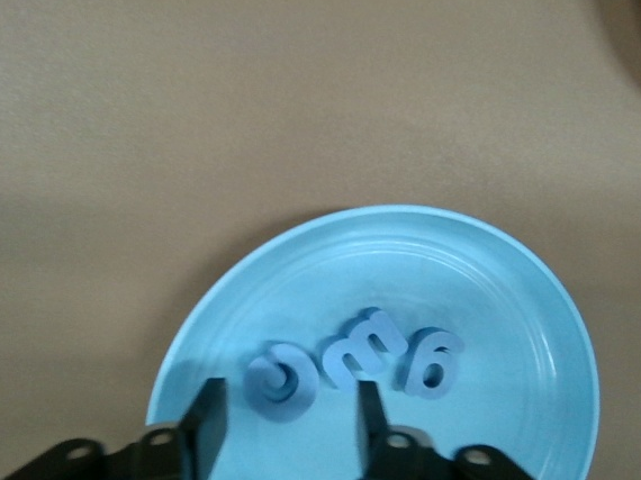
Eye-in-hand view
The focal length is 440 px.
How far is it from the spot at pixel x=425, y=251 over to the spot at pixel x=543, y=240, in metres? Answer: 0.068 m
Distance of the spot at pixel x=402, y=361 from the lens, in metres? Answer: 0.197 m
does the camera sit more than 0.4 m from the spot at pixel x=425, y=251
Yes or no? Answer: no
How far is it from the spot at pixel x=543, y=390 over to the spot at pixel x=279, y=425, in metres? Answer: 0.126 m
